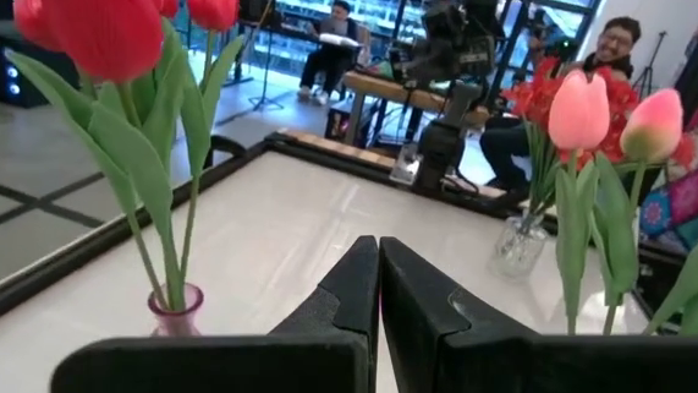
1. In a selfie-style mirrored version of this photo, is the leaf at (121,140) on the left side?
No
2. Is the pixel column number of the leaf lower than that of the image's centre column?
Yes
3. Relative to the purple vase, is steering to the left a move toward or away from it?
Toward
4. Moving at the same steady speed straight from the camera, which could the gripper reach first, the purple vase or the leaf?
The leaf
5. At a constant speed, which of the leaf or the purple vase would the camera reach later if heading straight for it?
The purple vase
